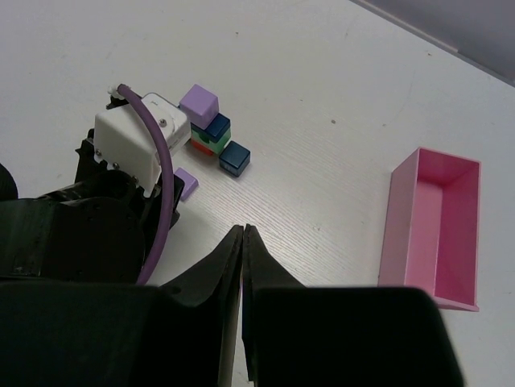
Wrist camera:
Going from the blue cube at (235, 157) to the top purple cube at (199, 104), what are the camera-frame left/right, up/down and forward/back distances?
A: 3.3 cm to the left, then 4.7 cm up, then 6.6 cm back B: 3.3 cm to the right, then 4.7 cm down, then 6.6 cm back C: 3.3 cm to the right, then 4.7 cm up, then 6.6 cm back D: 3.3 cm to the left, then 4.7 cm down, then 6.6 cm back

A

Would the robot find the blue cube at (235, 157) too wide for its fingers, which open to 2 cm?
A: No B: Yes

B

